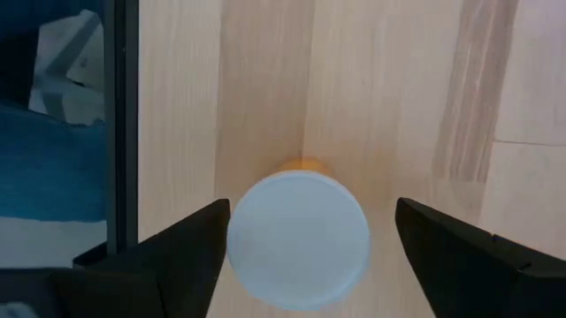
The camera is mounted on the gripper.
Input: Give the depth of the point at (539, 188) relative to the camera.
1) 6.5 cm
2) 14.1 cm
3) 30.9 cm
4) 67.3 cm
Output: 2
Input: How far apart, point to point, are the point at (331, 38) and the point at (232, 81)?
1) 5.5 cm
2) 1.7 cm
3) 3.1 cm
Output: 1
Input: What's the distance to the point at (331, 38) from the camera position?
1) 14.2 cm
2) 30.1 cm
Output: 1
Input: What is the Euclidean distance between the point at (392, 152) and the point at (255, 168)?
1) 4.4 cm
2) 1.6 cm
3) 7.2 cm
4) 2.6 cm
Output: 3
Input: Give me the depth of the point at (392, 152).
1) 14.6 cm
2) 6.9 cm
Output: 1
